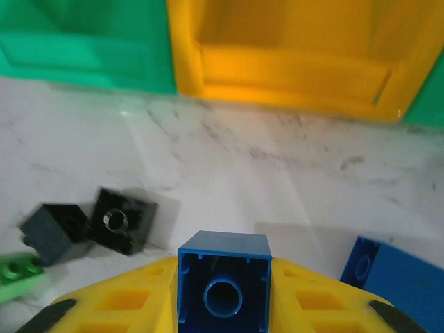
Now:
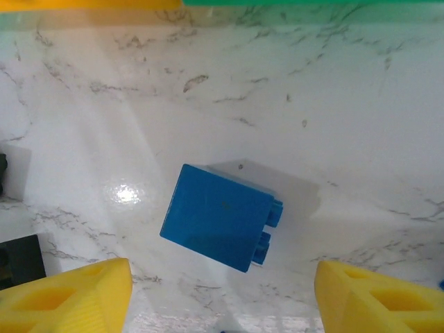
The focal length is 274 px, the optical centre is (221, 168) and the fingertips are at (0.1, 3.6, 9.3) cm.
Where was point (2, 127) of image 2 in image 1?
[152, 175]
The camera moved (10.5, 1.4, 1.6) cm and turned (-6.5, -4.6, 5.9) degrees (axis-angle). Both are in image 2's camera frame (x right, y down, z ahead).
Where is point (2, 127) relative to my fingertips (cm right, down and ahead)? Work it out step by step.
Match in image 1: (152, 175)
Lens distortion: small
Without the rotation = (152, 175) rotated by (6.5, 4.6, -5.9) degrees = (174, 150)
Shift in x = 174 - 2 = 172 px
Pixels from centre = 174 - 221 = -47 px
Depth = (focal length · move right - pixels from centre · move ahead) / shift = (274 · 10.5 - (-47) · 1.6) / 172 = (2877 - (-75.2)) / 172 = 2952.2 / 172 = 17.2 cm
Right of the camera ≈ -14.0 cm
Down from the camera ≈ -2.6 cm
From the fingertips = (right, down, depth) - fingertips = (-14.0, -2.6, 17.2) - (0.1, 3.6, 9.3) = (-14.1, -6.2, 7.9) cm
Between the fingers? no
